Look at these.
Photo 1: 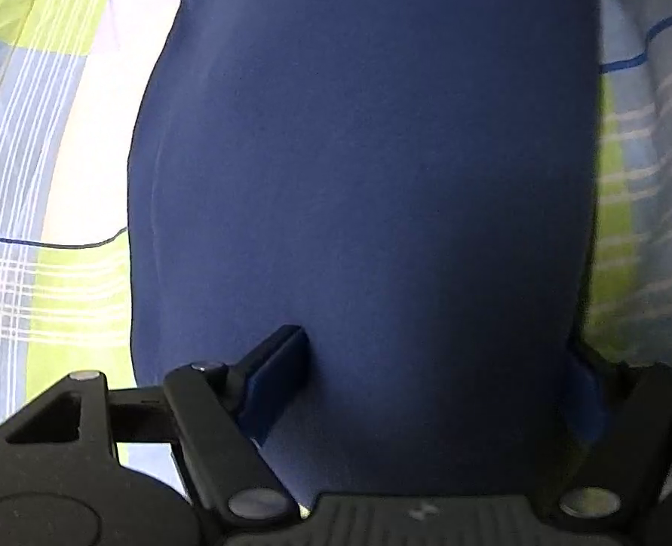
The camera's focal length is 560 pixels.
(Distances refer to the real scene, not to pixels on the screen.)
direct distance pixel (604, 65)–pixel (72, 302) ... 39.0 cm
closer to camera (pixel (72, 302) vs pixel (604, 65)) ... Pixel (604, 65)
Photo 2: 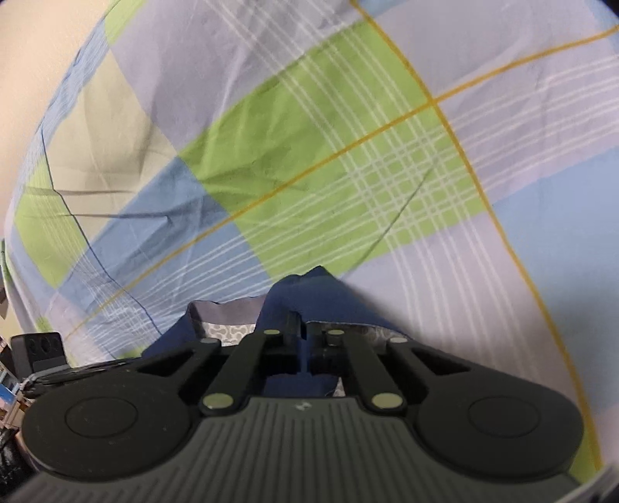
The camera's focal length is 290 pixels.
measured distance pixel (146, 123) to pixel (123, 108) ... 2.7 cm
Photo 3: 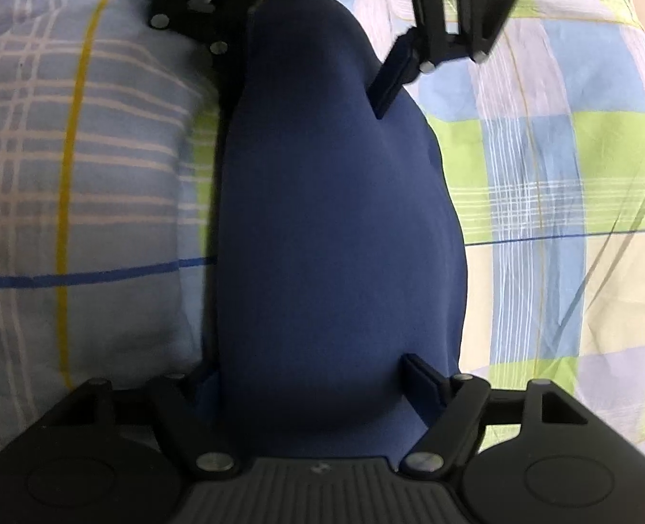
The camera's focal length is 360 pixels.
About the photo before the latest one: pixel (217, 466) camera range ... 4.0 cm
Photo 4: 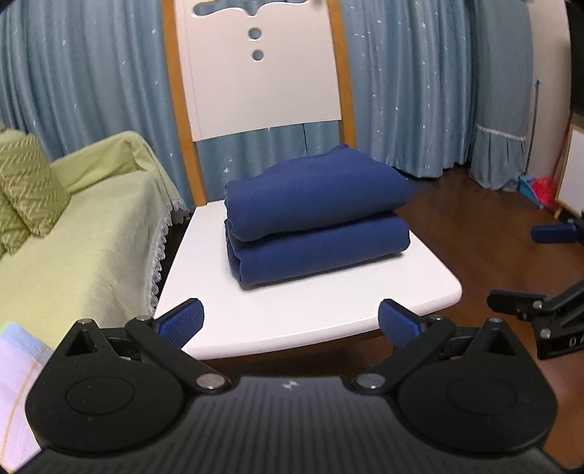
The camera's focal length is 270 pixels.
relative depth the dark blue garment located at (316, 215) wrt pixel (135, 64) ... -61.5 cm
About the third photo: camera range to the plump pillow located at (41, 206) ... 7.5 cm
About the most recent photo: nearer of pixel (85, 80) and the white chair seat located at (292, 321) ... The white chair seat located at (292, 321)
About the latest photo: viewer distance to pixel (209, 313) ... 33.3 cm
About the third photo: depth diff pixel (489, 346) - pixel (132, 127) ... 32.0 cm
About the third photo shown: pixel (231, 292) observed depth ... 10.8 cm
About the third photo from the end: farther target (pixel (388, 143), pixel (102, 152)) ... Pixel (102, 152)
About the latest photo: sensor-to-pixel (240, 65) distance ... 47.3 cm
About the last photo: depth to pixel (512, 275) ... 91.8 cm
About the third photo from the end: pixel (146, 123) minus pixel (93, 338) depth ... -15.4 cm
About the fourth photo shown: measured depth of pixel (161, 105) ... 109.1 cm
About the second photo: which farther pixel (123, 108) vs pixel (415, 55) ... Pixel (123, 108)
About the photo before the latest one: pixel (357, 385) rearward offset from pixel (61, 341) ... 2.8 cm
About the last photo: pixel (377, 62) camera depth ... 124.1 cm
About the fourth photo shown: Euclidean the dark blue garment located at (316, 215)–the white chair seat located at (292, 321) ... 13.0 cm
